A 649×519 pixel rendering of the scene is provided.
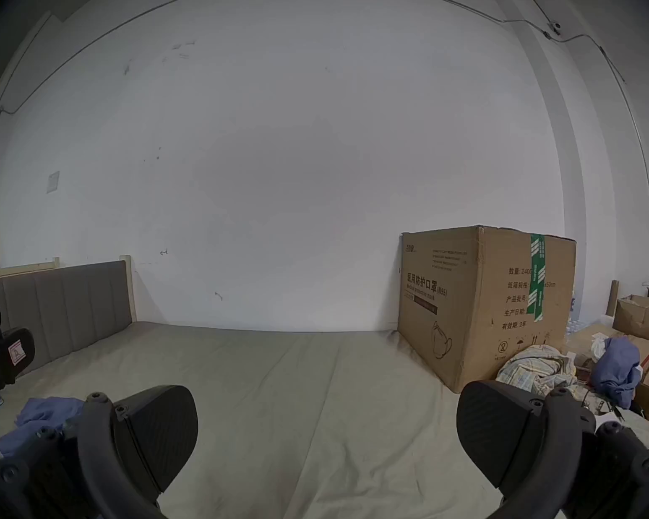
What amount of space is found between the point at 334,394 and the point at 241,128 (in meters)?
1.272

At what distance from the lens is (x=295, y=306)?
1.159m

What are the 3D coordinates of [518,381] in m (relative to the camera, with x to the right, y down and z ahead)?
(0.527, 0.328, 0.448)

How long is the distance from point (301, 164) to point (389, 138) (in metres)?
0.480

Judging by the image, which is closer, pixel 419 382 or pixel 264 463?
pixel 264 463

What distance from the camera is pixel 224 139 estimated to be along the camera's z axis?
1094mm

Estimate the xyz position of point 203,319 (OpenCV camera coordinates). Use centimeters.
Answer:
(-65.0, 31.5, 114.5)

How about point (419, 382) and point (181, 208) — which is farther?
point (181, 208)

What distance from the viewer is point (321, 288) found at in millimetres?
1159

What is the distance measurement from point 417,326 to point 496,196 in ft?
3.066

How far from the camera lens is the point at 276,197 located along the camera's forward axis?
112.5cm

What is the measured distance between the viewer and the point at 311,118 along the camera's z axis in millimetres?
1104

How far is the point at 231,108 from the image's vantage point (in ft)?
3.551

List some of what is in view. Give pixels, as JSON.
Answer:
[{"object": "shirt", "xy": [40, 416]}]

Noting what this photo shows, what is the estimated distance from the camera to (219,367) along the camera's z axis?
725mm

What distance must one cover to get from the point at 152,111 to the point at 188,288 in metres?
1.146

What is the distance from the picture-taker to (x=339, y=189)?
1133 millimetres
